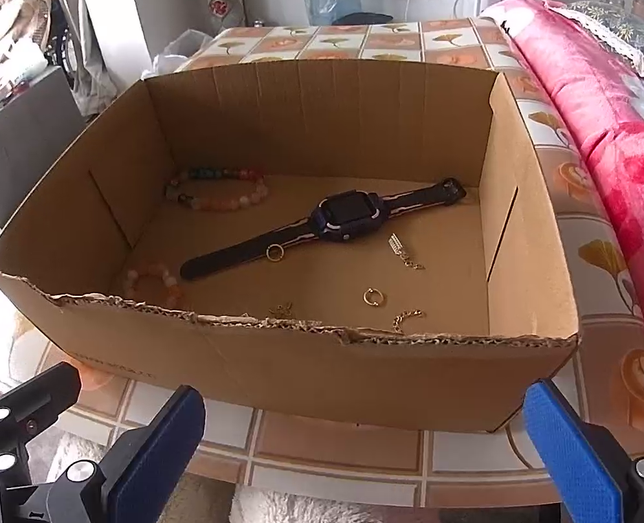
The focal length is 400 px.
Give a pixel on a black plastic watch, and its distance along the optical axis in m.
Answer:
(329, 226), 0.291 m

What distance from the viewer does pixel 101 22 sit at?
138.6cm

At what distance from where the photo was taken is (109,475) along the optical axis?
67 mm

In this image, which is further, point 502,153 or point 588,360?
point 502,153

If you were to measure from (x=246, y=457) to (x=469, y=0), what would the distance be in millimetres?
2037

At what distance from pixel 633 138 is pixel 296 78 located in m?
0.34

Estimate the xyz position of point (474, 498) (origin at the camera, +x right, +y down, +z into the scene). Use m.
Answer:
(0.078, 0.126, 0.173)

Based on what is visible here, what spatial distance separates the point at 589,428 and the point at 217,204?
1.040 ft

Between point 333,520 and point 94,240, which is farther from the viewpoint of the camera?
point 94,240

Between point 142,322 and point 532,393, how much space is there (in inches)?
5.68

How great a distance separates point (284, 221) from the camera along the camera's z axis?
1.050ft

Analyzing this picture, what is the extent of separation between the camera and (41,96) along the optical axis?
114.3 centimetres

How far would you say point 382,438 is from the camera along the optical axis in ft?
0.67

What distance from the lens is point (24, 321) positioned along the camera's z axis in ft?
0.93

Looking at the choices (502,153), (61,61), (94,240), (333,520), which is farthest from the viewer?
(61,61)

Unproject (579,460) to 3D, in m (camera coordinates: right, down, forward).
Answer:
(0.056, 0.044, 0.066)

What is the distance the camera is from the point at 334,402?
0.610 feet

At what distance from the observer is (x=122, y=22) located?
1391 millimetres
